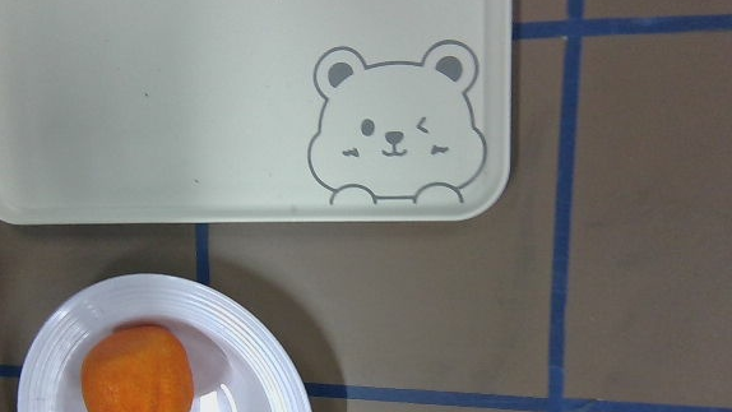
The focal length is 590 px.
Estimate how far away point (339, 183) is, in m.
0.396
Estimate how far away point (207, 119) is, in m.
0.405
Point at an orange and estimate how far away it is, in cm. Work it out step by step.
Position in the image: (135, 374)
Endpoints: (83, 397), (190, 370)
Apparent size = sqrt((190 - 83)**2 + (397 - 370)**2) = 110 px
Physical size ~ 6.9 cm
Depth = focal length * physical size / apparent size = 590 * 6.9 / 110 = 37.0 cm
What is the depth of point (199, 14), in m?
0.395
